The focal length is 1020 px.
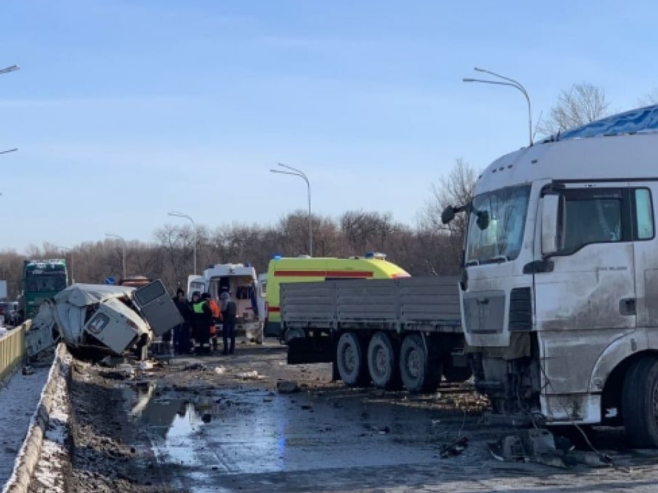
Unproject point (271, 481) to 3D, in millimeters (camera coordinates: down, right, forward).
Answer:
(2291, -560, 9948)

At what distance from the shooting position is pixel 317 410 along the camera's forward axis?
16.0 metres

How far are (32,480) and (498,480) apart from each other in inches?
169

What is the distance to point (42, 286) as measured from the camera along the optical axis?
44534 millimetres

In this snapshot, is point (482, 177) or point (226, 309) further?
point (226, 309)

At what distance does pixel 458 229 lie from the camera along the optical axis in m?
50.8

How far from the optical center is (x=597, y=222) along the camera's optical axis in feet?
36.4

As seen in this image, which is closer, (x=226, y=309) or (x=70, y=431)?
(x=70, y=431)

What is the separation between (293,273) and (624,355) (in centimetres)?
1954

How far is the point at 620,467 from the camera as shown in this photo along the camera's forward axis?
1031 centimetres

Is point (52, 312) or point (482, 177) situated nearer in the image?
point (482, 177)

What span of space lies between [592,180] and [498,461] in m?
3.20

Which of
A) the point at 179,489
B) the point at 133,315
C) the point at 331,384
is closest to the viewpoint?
the point at 179,489

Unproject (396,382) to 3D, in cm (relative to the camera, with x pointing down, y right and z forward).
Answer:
(240, 119, 1806)

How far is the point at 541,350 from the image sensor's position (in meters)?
10.8

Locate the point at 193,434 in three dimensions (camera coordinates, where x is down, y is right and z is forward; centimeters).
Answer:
(249, -179, 1350)

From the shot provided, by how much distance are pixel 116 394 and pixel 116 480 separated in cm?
969

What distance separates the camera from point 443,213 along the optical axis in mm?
12954

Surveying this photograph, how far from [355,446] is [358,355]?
691 centimetres

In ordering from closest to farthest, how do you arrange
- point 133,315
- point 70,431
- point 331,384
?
point 70,431, point 331,384, point 133,315

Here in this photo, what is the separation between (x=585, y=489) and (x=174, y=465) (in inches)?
172

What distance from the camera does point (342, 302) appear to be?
1918cm

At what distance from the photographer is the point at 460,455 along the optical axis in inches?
443
